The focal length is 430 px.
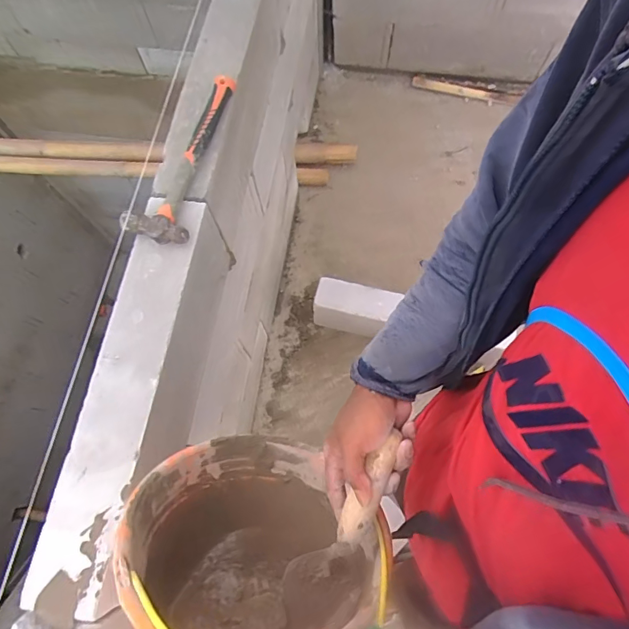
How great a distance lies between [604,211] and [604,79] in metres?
0.066

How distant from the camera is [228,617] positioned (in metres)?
0.571

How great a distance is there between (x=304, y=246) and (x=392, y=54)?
37.72 inches

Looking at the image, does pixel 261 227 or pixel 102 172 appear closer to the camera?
pixel 261 227

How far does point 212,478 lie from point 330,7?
1.770 metres

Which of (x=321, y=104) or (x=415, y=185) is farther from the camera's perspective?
(x=321, y=104)

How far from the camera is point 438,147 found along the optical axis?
1805 mm

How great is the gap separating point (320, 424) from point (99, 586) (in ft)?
3.079

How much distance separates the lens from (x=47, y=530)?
0.566 meters

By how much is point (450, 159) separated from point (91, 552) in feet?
5.781

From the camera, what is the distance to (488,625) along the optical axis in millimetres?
369

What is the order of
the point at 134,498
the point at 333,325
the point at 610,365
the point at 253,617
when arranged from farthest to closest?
the point at 333,325 → the point at 253,617 → the point at 134,498 → the point at 610,365

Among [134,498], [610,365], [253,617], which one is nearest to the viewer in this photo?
[610,365]

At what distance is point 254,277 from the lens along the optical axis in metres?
1.181

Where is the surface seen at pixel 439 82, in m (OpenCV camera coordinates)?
(0.552, -1.022, 1.892)

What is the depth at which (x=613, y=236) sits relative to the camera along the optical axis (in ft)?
0.745

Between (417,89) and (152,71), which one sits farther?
(152,71)

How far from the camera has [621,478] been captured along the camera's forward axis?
0.227 m

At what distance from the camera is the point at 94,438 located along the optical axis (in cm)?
60.1

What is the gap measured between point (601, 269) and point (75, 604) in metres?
0.672

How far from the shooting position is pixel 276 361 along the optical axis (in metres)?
1.489

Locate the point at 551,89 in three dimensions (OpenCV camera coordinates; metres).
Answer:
(0.166, -0.158, 0.301)

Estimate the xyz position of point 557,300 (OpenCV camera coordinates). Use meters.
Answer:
(0.152, -0.009, 0.269)
